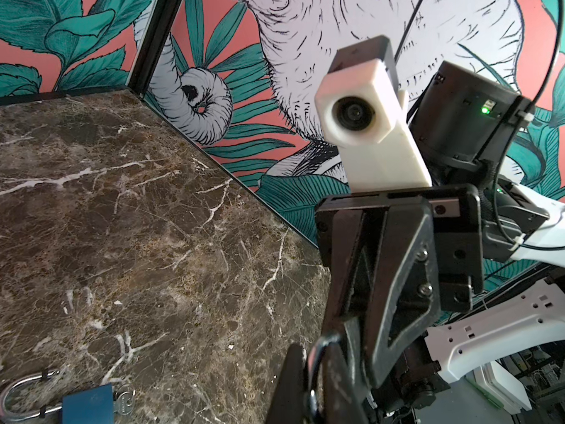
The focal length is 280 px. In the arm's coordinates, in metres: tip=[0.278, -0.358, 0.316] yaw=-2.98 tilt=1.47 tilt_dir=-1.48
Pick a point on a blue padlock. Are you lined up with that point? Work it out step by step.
Blue padlock: pixel (87, 415)
Going straight down, the gripper lands at: (310, 360)
Offset right in the image: about -0.049 m
Offset up in the image: about 0.066 m, after correcting for the viewing angle (in raw pixels, the point is below the landing spot)
Image right, in the arm's axes = (cos(yaw), sin(yaw)) = (cos(-2.98), sin(-2.98)) = (-0.987, -0.161)
Image up, in the arm's axes = (-sin(yaw), cos(yaw)) = (0.161, -0.987)
Move = offset right * image right + offset up * image up = -0.049 * (-0.987, -0.161) + 0.066 * (0.161, -0.987) = (0.059, -0.057) m
New position = tip + move = (0.278, -0.358) + (0.059, -0.057) = (0.337, -0.415) m
Distance to move = sqrt(0.059^2 + (-0.057)^2) = 0.082 m
Lined up (within 0.02 m)? 0.082 >= 0.02, so no
